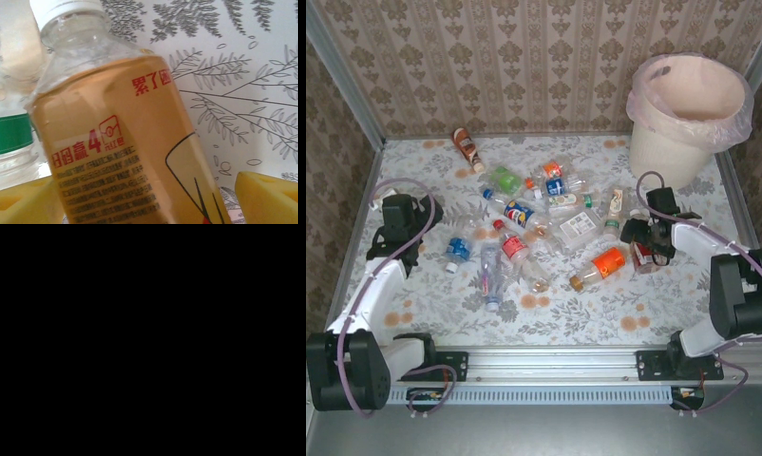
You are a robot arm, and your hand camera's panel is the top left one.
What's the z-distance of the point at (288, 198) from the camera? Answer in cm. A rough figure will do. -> around 6 centimetres
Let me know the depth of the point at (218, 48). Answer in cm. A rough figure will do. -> around 10 centimetres
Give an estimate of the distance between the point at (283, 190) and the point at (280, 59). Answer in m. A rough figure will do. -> around 0.07 metres
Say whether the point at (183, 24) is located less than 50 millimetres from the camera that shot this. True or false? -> false
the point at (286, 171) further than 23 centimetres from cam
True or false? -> false
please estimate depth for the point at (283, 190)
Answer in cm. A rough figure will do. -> around 7 centimetres
